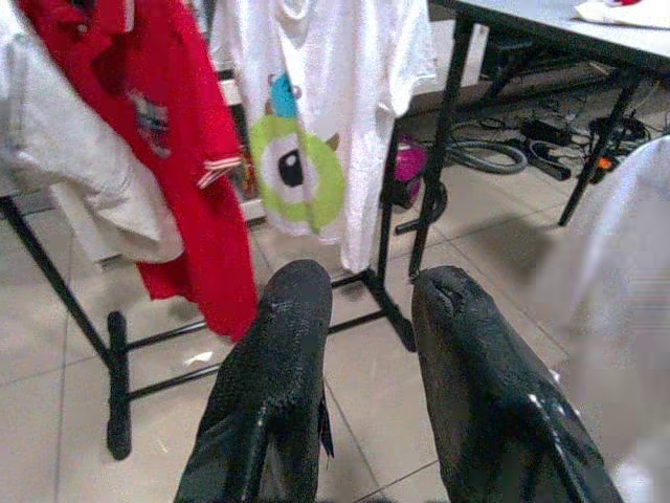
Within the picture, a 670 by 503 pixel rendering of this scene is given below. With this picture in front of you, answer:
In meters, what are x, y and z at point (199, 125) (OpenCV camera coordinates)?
(-0.168, -0.149, 0.507)

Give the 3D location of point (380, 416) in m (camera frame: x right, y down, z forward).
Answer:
(0.083, 0.339, 0.863)

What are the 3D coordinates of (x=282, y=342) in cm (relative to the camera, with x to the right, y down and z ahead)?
(-0.9, 1.5, 6.7)

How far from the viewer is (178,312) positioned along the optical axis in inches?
40.39

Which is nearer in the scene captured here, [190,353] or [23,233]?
[23,233]

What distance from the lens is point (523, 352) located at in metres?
0.06

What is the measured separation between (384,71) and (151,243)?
16.55 inches

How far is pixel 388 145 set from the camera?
712 millimetres

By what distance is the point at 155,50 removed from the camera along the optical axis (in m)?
0.48

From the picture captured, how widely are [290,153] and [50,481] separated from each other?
730 mm

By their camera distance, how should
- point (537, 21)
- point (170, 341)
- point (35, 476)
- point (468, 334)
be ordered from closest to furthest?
1. point (468, 334)
2. point (537, 21)
3. point (35, 476)
4. point (170, 341)

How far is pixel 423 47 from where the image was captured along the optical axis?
578 mm

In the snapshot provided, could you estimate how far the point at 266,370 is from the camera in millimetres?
63

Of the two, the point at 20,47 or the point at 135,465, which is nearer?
the point at 20,47

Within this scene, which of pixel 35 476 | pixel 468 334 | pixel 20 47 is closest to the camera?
pixel 468 334

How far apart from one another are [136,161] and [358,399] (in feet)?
2.05

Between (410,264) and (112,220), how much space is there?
30.36 inches

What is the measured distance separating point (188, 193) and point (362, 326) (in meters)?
0.56

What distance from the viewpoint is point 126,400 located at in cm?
84.4

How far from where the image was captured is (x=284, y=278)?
95mm

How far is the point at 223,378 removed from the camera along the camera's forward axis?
0.06 metres

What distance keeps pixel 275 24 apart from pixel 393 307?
657mm

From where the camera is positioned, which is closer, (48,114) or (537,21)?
(48,114)
